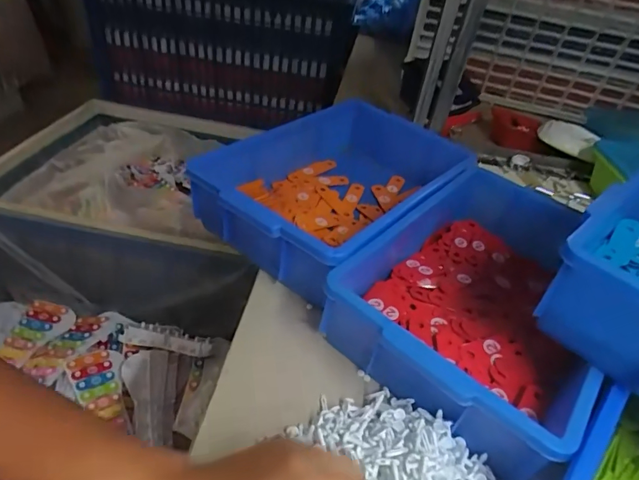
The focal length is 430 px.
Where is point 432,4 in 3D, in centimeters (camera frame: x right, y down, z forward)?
(28.2, -58.5, 108.2)

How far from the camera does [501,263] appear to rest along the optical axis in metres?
0.613

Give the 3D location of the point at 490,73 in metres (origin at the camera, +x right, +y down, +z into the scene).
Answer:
(0.440, -0.427, 1.120)

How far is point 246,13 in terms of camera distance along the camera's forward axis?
1.246m

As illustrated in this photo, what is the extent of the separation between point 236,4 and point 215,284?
76.9 cm

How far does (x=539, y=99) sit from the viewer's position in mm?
1131

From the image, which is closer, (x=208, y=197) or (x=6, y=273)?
(x=208, y=197)

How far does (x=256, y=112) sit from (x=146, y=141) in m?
0.369

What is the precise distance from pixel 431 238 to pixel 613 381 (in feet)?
0.950

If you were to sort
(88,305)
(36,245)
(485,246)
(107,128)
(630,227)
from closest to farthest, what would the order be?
(630,227) < (485,246) < (36,245) < (88,305) < (107,128)

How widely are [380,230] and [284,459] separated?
0.275m

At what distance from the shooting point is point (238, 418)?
0.419 meters

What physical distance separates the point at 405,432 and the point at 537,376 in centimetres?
15.6

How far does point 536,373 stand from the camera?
435mm

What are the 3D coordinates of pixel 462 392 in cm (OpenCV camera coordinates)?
(11.5, 12.3, 35.1)

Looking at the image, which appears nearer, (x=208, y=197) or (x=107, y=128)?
(x=208, y=197)

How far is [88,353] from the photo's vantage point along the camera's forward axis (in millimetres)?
991

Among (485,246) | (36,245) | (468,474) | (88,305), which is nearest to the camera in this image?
(468,474)

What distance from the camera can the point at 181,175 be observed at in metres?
1.329

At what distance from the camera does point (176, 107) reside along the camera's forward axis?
1420 mm

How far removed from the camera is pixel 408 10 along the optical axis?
1.416 m

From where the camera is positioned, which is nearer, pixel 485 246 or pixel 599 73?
pixel 485 246

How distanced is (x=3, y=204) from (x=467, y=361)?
1046mm
